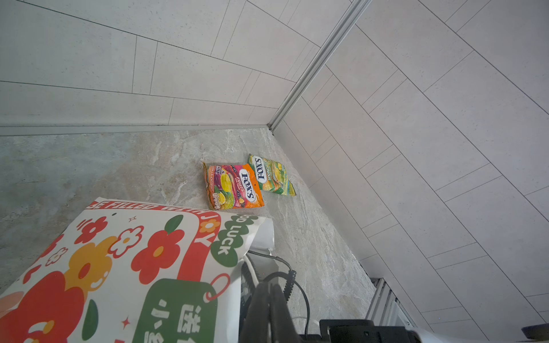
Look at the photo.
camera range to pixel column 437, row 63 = 519 mm.
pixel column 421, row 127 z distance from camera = 565 mm.
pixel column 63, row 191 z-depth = 338 mm.
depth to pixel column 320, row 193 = 824 mm.
